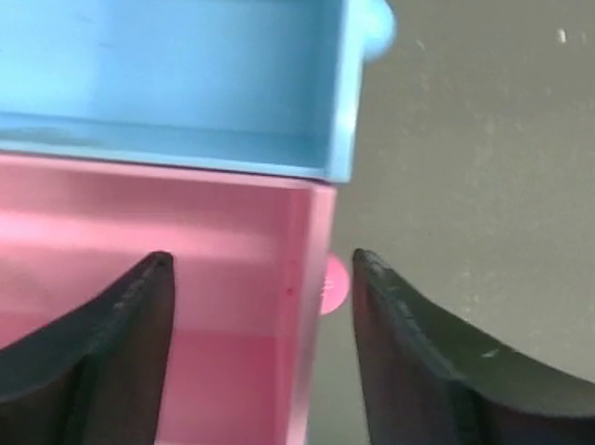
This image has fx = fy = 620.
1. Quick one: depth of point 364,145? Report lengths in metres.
0.210
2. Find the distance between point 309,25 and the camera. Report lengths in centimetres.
19.7
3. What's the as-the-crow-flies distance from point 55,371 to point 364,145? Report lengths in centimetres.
15.0
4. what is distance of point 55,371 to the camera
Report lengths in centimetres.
7.7
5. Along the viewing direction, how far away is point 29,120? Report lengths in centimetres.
19.3
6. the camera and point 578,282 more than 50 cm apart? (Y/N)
N.
